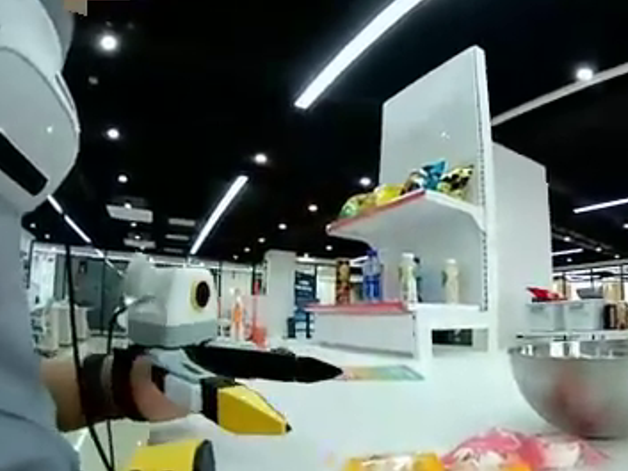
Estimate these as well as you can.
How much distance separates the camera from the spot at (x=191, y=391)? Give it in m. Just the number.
0.22
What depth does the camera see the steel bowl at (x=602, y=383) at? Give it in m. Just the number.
0.20
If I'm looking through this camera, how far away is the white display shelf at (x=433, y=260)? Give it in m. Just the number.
1.44
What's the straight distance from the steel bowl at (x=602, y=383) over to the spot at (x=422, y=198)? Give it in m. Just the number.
1.02
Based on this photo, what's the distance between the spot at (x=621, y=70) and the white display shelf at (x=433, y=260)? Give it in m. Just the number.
2.33
